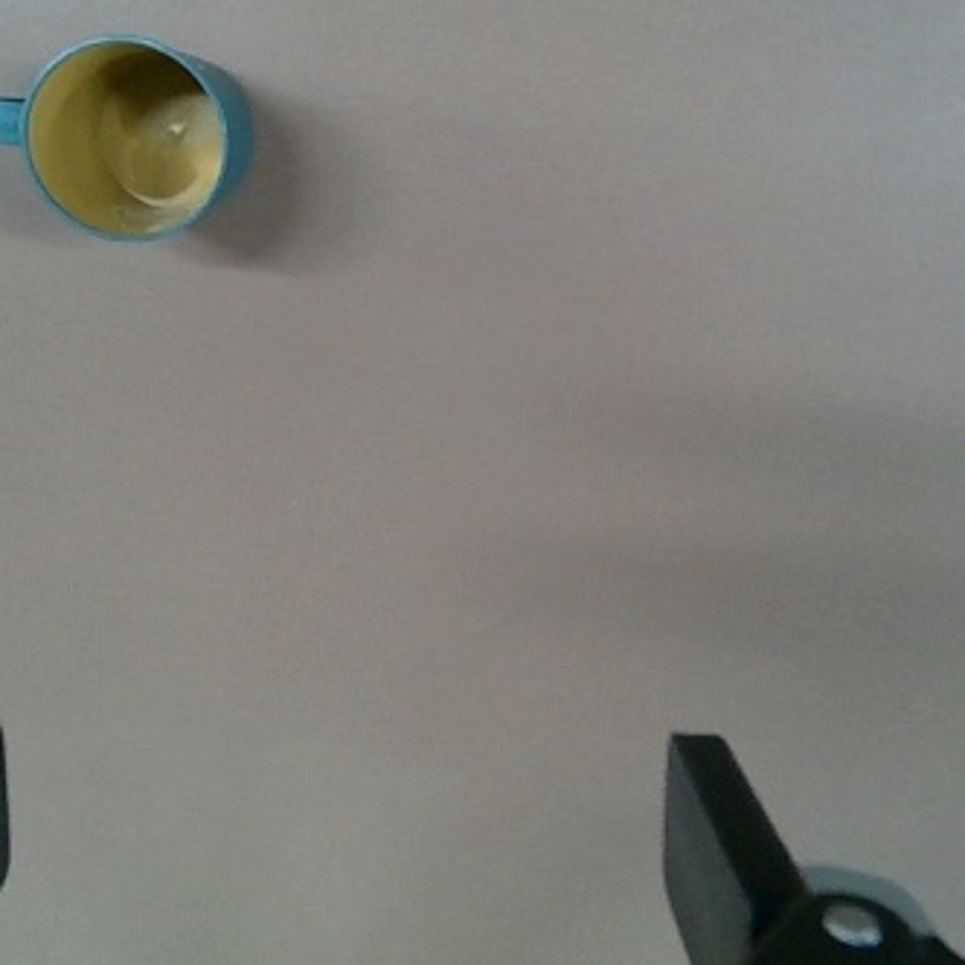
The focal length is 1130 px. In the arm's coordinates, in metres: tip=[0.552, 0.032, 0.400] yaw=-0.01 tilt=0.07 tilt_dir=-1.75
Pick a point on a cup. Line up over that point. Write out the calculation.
Cup: at (132, 132)
Where the gripper would land: (399, 318)
Offset right in the image ~ -0.128 m
Offset up in the image ~ 0.093 m
Image right, in the arm's axes = (cos(yaw), sin(yaw)) = (cos(-0.01), sin(-0.01)) = (1.000, -0.010)
Image up, in the arm's axes = (-sin(yaw), cos(yaw)) = (0.010, 1.000)
Move = offset right * image right + offset up * image up = -0.128 * (1.000, -0.010) + 0.093 * (0.010, 1.000) = (-0.127, 0.094) m
New position = tip + move = (0.552, 0.032) + (-0.127, 0.094) = (0.425, 0.126) m
Distance to move = sqrt((-0.127)**2 + 0.094**2) = 0.158 m
Lined up before the move (within 0.02 m)? 0.158 >= 0.02, so no
